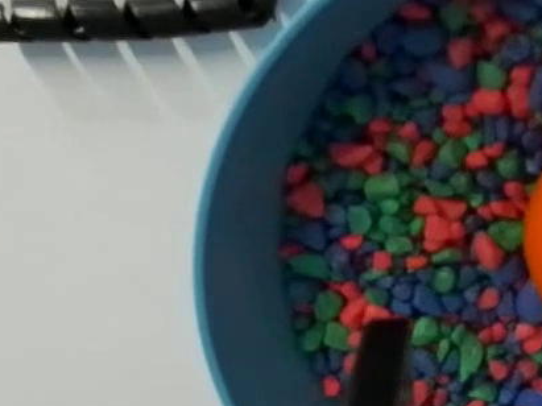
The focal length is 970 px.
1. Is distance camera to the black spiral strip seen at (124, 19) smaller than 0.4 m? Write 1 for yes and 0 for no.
1
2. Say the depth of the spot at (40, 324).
approx. 0.302 m
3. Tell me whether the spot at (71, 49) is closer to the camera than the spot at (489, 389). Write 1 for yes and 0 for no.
0
